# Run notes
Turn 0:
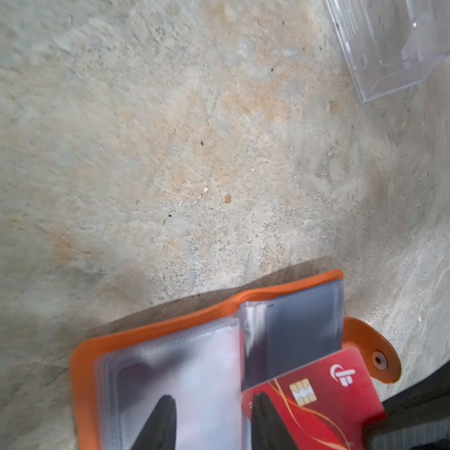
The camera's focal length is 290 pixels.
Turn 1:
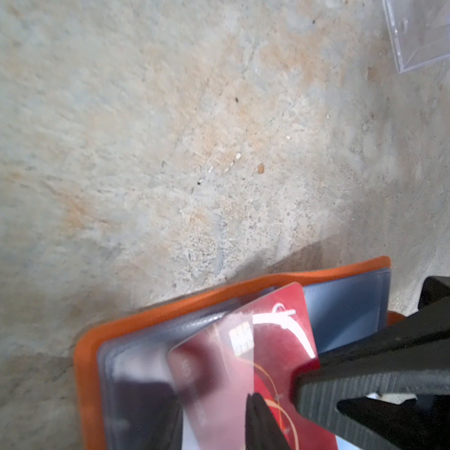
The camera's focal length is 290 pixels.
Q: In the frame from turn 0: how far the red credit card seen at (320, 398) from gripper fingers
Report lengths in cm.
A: 6.3 centimetres
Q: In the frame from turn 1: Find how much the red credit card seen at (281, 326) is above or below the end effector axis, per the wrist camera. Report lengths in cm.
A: up by 1.1 centimetres
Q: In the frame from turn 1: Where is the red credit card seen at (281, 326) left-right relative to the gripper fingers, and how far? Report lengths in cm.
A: right by 2.7 centimetres
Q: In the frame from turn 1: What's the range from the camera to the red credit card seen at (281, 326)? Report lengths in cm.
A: 11.1 centimetres
